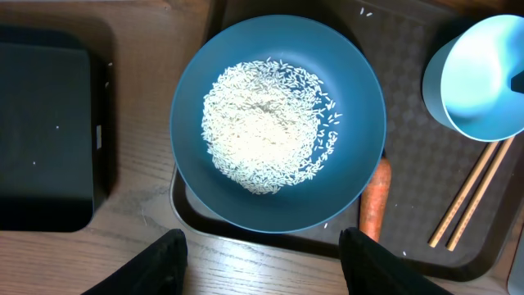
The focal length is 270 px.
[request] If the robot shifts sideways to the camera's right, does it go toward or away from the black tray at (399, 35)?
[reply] toward
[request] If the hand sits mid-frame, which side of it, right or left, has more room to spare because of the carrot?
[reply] left
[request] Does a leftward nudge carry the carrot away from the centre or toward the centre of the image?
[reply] toward the centre
